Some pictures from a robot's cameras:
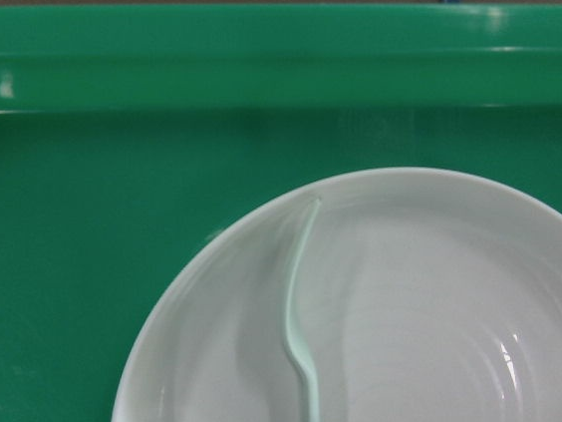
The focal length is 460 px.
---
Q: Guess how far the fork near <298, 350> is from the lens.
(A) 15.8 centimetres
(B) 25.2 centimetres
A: (A) 15.8 centimetres
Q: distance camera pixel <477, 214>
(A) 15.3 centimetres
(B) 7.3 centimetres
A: (A) 15.3 centimetres
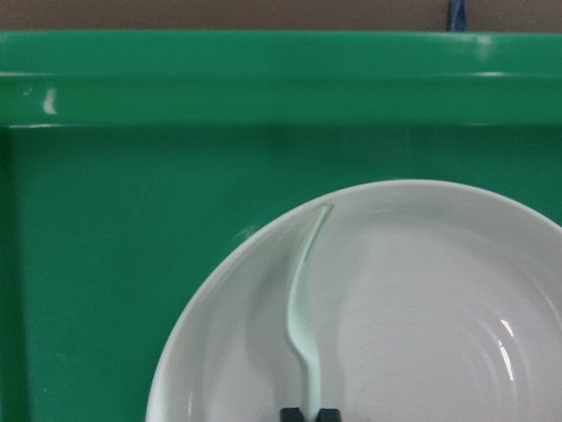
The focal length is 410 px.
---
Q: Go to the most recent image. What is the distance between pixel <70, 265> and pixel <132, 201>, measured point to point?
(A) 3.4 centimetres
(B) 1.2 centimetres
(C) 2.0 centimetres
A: (A) 3.4 centimetres
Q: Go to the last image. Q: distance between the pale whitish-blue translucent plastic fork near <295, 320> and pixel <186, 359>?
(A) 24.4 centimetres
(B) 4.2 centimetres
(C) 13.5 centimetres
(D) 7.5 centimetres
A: (B) 4.2 centimetres
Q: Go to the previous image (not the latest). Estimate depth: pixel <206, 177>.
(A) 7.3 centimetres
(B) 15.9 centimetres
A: (B) 15.9 centimetres
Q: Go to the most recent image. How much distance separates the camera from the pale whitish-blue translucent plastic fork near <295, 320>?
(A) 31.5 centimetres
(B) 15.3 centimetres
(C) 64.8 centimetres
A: (B) 15.3 centimetres
